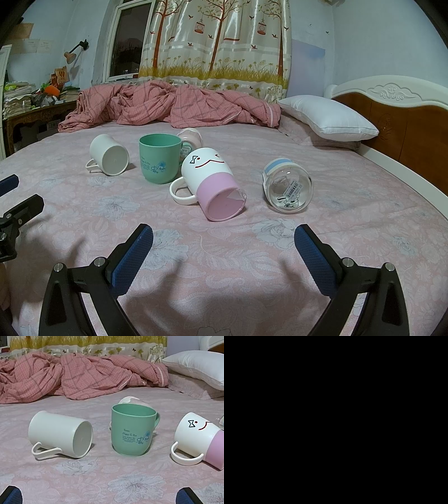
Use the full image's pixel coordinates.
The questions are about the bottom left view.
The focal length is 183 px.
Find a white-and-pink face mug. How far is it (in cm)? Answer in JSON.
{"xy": [204, 442], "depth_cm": 27.6}
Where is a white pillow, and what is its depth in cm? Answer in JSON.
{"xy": [211, 375], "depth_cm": 76.3}
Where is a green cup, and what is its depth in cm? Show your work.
Position in the image: (133, 429)
Endpoints: (111, 429), (153, 430)
Apparent size = √((153 - 111)² + (430 - 429)²) = 42 px
Actual size ≈ 8.1 cm
Depth = focal length · actual size / apparent size = 183 · 8.1 / 42 = 35.3 cm
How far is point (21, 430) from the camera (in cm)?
50.0
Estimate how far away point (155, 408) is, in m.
0.675
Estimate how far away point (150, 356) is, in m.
1.263
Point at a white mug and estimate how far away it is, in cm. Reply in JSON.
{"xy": [60, 434], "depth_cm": 32.5}
